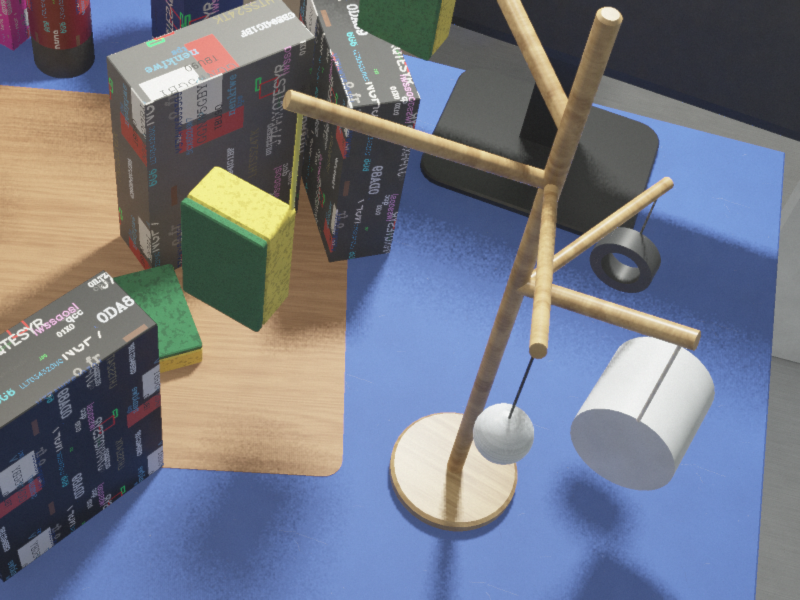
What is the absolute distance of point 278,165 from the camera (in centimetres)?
115.0

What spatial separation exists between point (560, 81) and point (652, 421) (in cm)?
44.4

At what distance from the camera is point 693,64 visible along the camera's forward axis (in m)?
1.156

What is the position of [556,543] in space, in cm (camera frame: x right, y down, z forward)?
(12.9, 20.1, 106.6)

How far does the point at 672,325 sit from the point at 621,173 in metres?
0.507

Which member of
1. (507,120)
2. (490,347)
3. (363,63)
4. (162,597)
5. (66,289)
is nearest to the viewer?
(490,347)

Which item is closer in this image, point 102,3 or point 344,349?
point 344,349

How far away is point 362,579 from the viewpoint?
1026 millimetres

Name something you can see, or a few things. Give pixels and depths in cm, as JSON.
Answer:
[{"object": "ball", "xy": [503, 434], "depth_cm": 66.5}, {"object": "box", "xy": [205, 117], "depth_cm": 103.6}]

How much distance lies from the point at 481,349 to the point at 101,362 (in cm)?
40.5

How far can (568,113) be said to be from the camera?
72.9cm

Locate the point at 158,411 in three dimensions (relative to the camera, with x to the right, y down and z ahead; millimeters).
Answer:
(-184, 85, 985)

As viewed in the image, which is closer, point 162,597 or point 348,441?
point 162,597

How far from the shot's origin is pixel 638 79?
119.1 centimetres

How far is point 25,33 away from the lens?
4.289 feet

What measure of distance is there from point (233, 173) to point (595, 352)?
36.4 centimetres

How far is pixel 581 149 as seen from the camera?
4.307 feet

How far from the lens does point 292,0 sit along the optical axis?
2.746 metres
